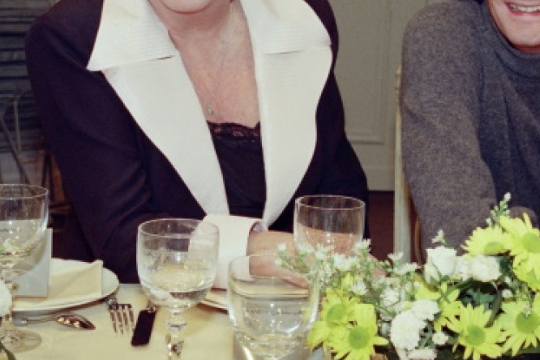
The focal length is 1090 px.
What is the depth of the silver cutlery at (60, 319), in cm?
134.0
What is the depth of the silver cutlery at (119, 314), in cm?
137.3
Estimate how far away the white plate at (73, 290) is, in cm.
137.9
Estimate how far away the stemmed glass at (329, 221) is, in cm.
126.3
